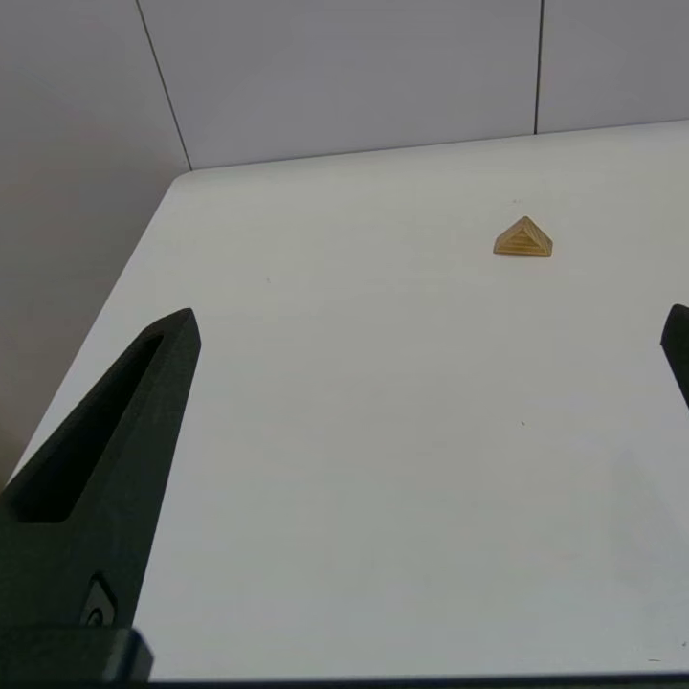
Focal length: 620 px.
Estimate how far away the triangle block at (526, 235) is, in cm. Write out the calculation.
Physical size ≈ 4.0 cm
Edges: (500, 234), (548, 237)
Size in the image = sqrt((548 - 500)^2 + (237 - 234)^2) = 48 px
Distance from the camera = focal length * physical size / size in the image = 620 * 4.0 / 48 = 51.7 cm
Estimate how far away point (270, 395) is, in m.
0.418
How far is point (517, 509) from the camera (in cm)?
33.4
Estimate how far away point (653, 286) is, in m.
0.472
